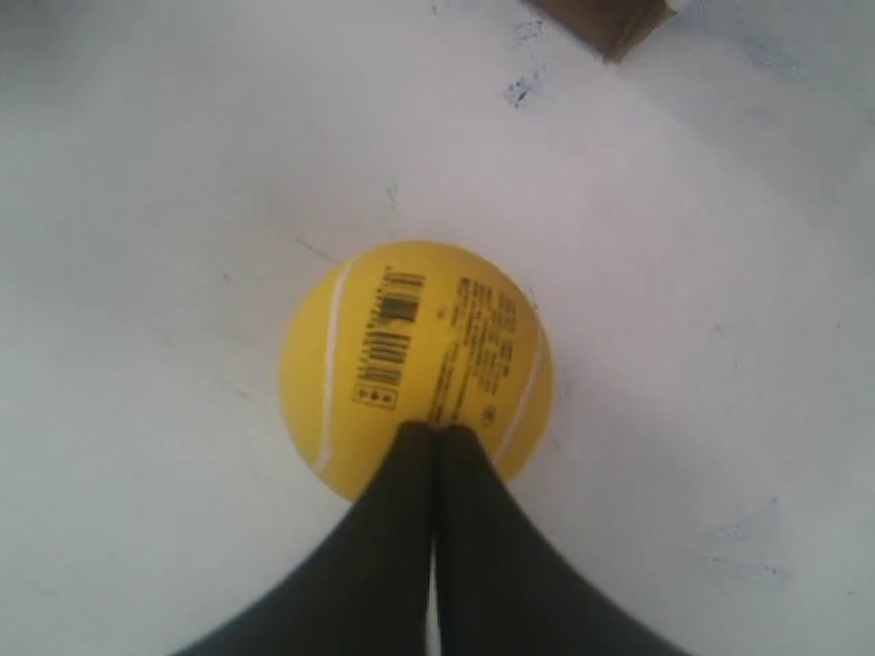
Prompt: How far is the yellow tennis ball from the tool's pointing line, up or down, in the wrist camera image?
[A] 22mm up
[B] 22mm down
Response: [A]

Prompt: how far forward along the gripper's pointing direction is the yellow tennis ball relative to the finger tips
No need to be exact.
Response: 15mm

